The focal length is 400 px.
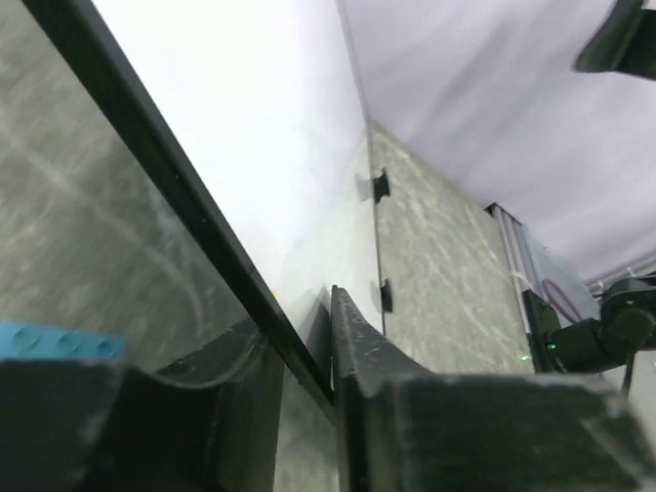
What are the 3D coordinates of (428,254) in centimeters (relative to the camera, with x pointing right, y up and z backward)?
(11.9, -0.7, -46.7)

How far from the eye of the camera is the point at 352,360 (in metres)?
0.083

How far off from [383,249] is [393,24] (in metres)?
0.321

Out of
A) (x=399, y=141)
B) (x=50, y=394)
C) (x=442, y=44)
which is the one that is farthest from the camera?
(x=399, y=141)

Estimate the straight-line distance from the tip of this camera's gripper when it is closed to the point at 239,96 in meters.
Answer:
0.075

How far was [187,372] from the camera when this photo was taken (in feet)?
0.255

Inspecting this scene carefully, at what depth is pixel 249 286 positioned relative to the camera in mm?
88

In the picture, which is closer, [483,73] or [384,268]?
[384,268]

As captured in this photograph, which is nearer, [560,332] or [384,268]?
[384,268]

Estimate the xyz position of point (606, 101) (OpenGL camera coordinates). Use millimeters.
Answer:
(401, 210, -568)

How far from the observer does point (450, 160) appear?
653mm

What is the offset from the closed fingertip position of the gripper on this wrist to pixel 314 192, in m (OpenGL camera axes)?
(0.001, 0.040, -0.012)

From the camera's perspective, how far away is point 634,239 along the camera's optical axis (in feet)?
2.382

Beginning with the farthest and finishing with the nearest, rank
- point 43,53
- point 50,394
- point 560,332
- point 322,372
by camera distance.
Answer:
point 560,332 → point 43,53 → point 322,372 → point 50,394

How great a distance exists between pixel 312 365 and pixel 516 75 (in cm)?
58.5

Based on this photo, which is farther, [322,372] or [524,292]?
[524,292]

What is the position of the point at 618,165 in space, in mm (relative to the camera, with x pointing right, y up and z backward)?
(465, 132, -632)

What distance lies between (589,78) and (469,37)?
18.0 centimetres

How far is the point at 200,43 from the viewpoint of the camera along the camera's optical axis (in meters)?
0.089

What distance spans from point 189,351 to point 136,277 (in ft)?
0.563

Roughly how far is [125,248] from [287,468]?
0.163 meters

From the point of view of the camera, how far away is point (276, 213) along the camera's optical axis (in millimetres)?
114

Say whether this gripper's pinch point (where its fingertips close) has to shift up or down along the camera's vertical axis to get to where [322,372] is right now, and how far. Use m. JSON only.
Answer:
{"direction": "down", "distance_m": 0.020}

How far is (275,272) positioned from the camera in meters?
0.103

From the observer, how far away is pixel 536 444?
0.031 metres

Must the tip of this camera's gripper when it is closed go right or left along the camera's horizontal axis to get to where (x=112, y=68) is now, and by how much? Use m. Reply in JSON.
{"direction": "left", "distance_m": 0.025}

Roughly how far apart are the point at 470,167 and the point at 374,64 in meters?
0.233
